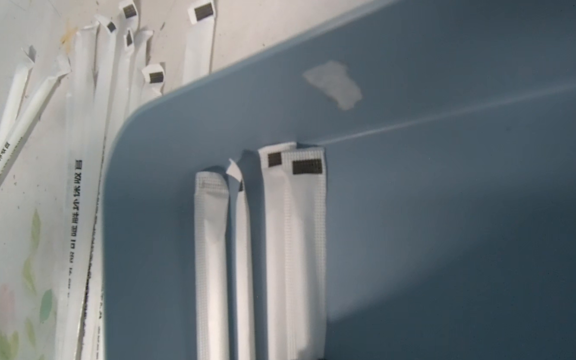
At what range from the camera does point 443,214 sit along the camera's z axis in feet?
0.265

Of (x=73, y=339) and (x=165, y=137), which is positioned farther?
(x=73, y=339)

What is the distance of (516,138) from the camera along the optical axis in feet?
0.241

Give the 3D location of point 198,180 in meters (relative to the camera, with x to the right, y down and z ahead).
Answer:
(-0.035, 0.001, 0.116)

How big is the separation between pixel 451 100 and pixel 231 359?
0.112 metres

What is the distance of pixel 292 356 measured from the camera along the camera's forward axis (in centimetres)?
9.6

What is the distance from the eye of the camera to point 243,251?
109 mm

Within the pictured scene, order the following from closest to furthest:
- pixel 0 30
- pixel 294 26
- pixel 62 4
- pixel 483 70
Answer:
pixel 483 70, pixel 294 26, pixel 62 4, pixel 0 30

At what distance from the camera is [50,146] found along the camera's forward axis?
223mm

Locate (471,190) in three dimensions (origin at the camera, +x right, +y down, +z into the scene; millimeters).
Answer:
(50, 3, 78)

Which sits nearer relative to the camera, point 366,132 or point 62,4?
point 366,132

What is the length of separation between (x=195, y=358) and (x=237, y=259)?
0.041m

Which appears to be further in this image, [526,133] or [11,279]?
[11,279]

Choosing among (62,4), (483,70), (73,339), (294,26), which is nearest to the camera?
(483,70)

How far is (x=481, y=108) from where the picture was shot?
7.8 centimetres

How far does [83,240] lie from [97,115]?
0.073 metres

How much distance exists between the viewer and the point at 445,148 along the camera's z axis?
82 mm

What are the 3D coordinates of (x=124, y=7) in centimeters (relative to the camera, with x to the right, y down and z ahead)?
(-9.5, -9.3, 18.3)

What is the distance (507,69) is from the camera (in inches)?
2.79

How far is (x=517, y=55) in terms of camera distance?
0.067m

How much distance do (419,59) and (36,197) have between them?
0.901ft

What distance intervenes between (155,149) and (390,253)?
0.084 metres

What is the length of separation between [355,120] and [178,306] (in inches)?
3.56
